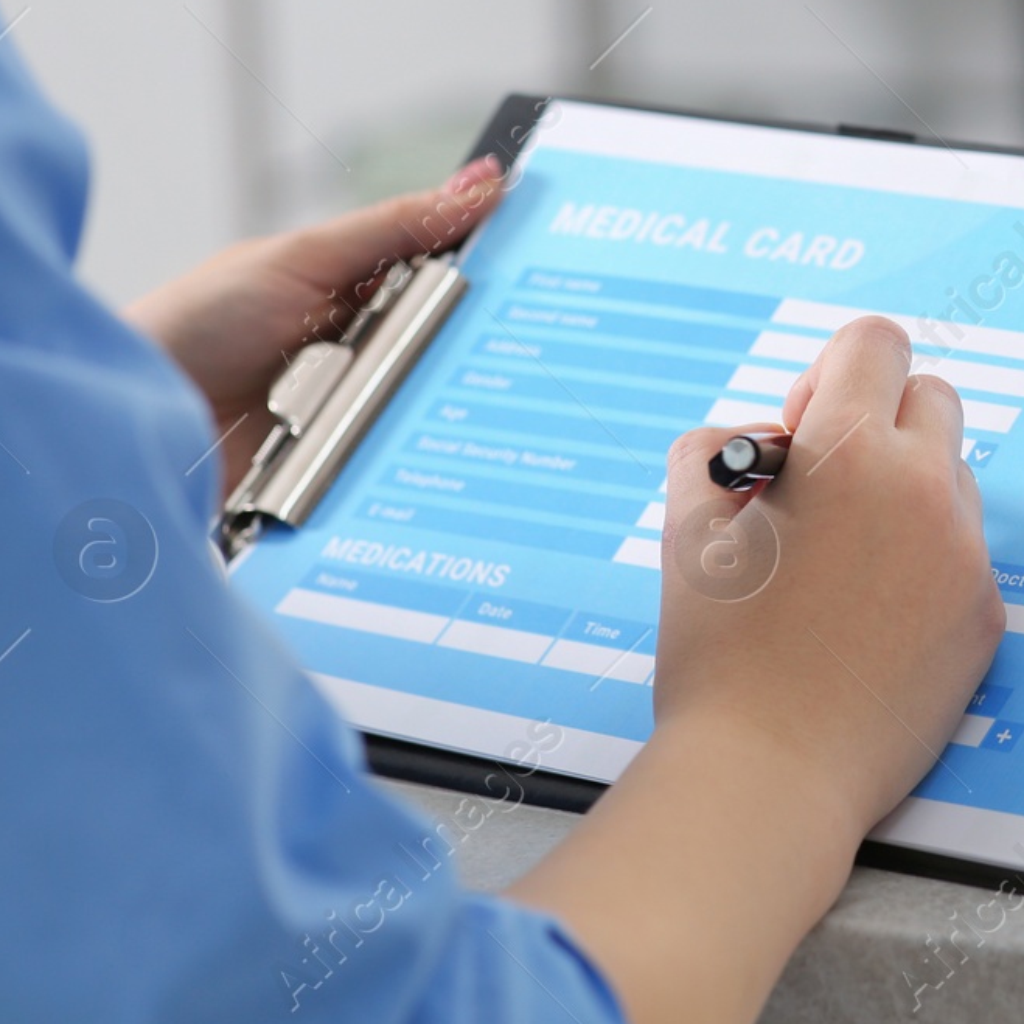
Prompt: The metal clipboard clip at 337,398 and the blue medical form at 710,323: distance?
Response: ~12.5 centimetres

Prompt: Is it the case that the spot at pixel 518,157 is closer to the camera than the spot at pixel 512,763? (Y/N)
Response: N

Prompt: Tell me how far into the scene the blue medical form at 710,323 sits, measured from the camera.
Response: ~114.0 centimetres

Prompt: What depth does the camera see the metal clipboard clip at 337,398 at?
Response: ~116.7 centimetres

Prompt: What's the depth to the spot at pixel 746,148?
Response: ~119.1 centimetres

